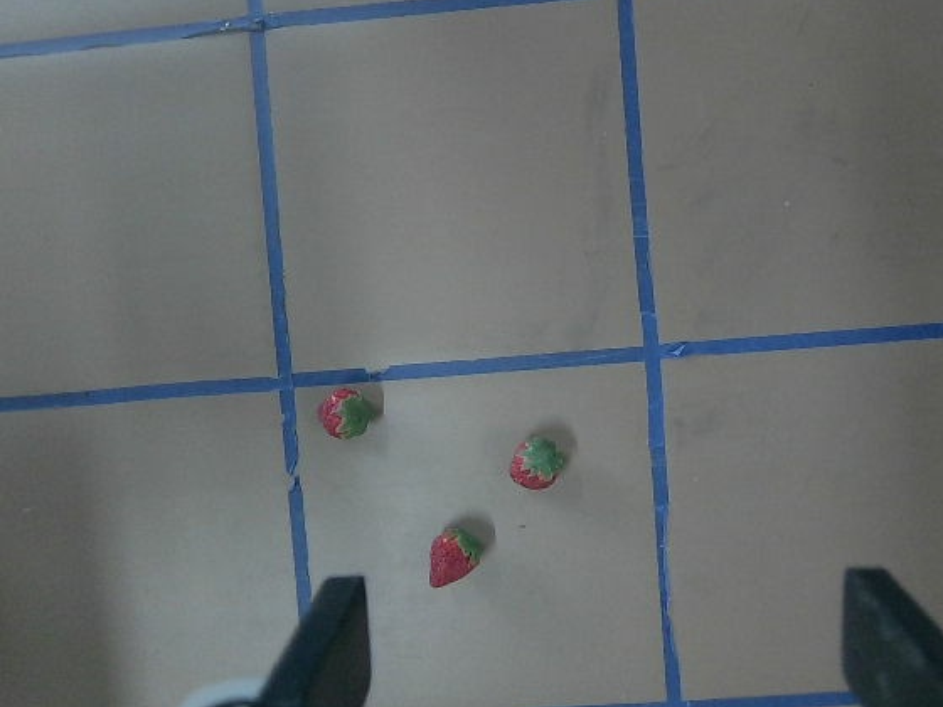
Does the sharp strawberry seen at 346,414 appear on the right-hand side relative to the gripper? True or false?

false

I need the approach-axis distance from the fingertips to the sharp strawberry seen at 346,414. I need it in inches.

13.1in

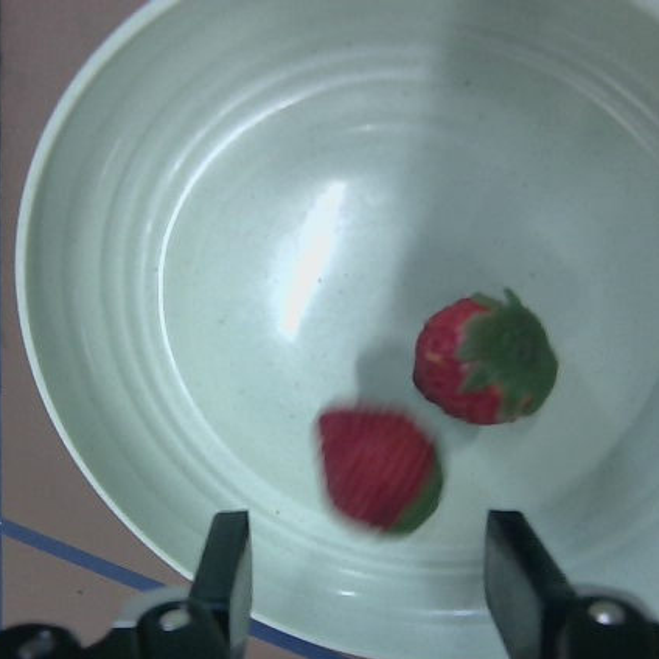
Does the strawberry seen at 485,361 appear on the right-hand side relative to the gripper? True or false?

true

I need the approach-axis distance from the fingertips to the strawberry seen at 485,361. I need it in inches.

0.8in

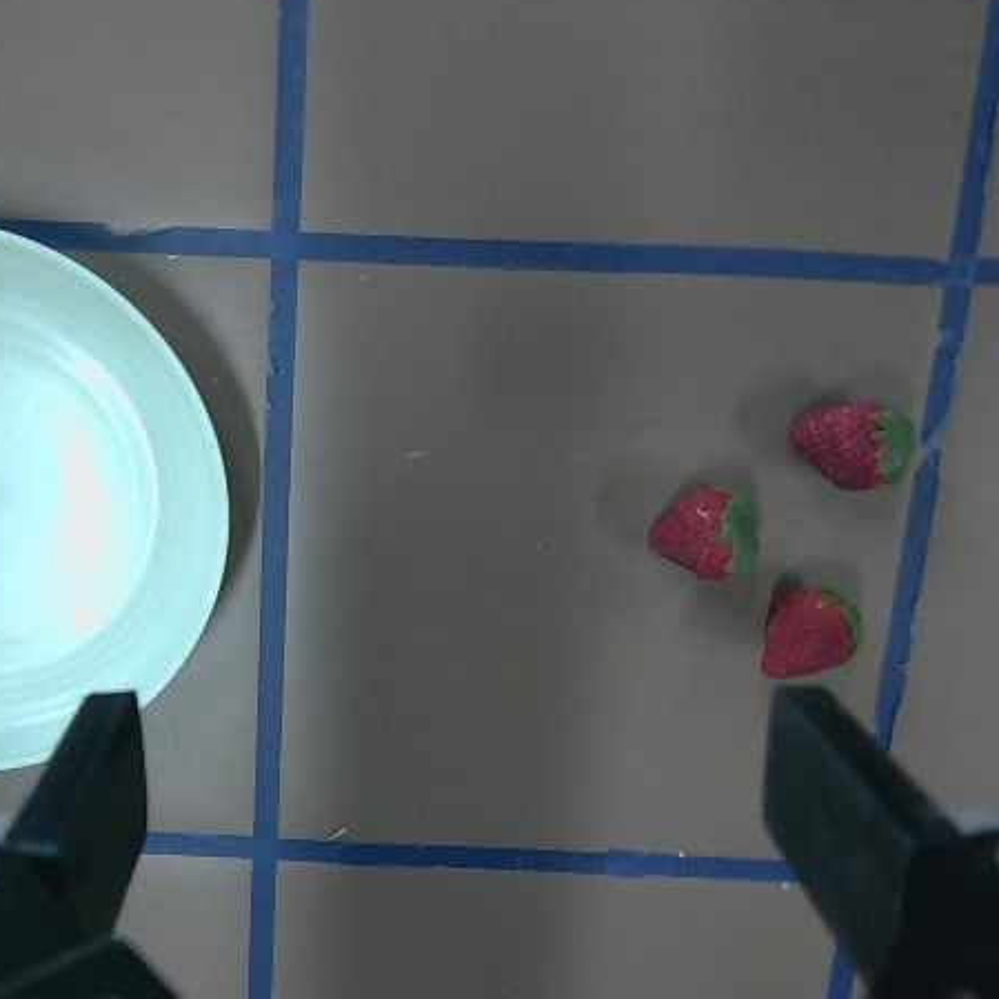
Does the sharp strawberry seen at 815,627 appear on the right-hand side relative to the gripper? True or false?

true

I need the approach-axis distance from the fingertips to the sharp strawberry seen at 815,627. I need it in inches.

7.9in

